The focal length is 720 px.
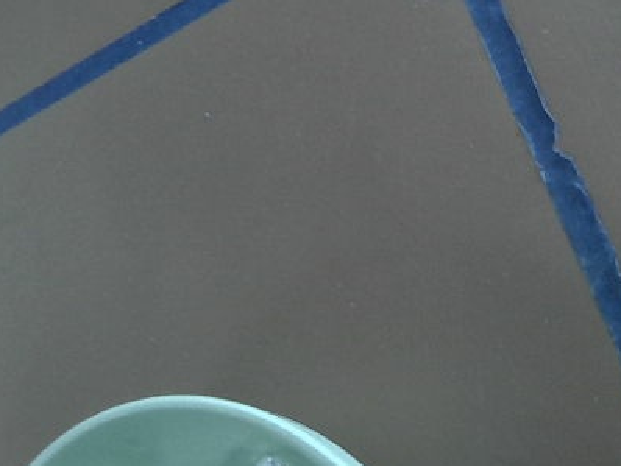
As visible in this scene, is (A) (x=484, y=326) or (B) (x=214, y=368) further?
(B) (x=214, y=368)

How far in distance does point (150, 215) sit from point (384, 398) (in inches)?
4.18

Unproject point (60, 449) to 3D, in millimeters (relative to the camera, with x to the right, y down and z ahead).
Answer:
(-67, 58, 193)

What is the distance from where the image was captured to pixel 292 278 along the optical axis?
23.5 centimetres

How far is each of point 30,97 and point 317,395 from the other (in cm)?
16.5

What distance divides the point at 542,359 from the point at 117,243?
15.2 centimetres

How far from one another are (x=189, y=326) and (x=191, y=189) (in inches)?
1.89

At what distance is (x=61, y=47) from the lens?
287 mm

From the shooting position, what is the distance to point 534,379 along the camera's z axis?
0.20 metres

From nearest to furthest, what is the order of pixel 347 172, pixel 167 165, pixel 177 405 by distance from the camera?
pixel 177 405, pixel 347 172, pixel 167 165

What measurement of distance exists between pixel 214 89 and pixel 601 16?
12.8cm

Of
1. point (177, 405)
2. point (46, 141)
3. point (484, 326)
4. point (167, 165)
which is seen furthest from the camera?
point (46, 141)

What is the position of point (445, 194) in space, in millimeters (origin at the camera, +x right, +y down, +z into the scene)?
(41, -12, 220)

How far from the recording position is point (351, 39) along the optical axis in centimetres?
24.0

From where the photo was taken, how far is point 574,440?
0.642 feet

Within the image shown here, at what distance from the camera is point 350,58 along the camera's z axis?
23.9 cm

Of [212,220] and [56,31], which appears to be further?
[56,31]

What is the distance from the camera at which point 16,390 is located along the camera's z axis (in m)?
0.27

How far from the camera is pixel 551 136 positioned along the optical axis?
21.0cm

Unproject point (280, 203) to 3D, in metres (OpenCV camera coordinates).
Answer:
(-0.010, -0.010, 0.241)

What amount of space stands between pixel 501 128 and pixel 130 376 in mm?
150

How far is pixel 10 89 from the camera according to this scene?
0.29 metres

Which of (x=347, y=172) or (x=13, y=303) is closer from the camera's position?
(x=347, y=172)
